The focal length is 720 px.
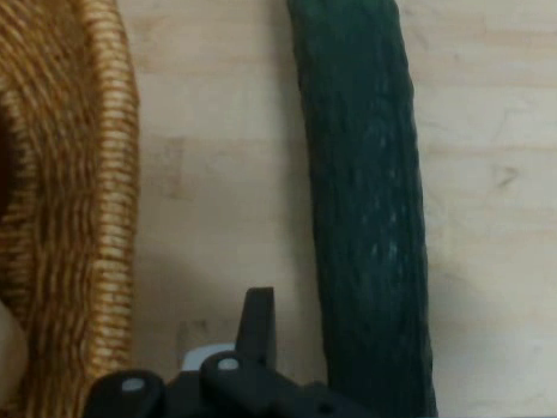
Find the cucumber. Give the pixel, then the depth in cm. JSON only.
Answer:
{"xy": [364, 200], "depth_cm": 23.0}

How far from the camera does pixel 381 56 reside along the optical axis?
9.55 inches

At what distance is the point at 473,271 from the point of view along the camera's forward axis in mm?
264

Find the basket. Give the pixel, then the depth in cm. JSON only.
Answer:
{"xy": [79, 237], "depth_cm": 24.9}

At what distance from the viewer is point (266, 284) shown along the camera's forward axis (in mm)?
261

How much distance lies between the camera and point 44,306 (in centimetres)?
24.9

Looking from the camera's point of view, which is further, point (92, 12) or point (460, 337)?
point (460, 337)

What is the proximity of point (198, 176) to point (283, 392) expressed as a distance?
15.6 centimetres

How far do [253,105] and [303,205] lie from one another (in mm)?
43

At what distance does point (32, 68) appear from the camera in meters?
0.268

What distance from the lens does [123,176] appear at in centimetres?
19.2

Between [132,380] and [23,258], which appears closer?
[132,380]

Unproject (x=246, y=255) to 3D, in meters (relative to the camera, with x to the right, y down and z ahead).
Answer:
(-0.012, 0.017, 0.263)

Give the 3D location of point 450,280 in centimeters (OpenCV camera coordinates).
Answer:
(6.3, 2.6, 26.3)

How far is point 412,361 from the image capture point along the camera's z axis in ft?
0.728

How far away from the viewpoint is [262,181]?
270mm

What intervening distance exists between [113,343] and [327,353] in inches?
3.05

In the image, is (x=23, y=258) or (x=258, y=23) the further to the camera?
(x=258, y=23)
